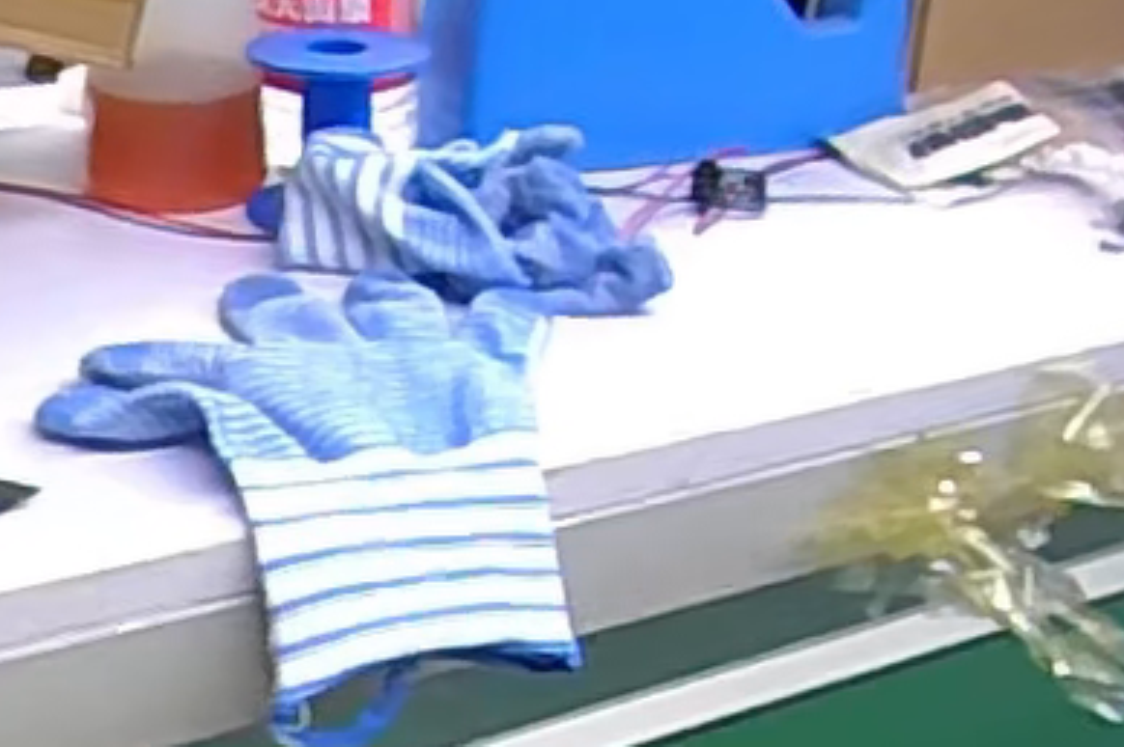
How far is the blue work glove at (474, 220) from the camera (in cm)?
54.3
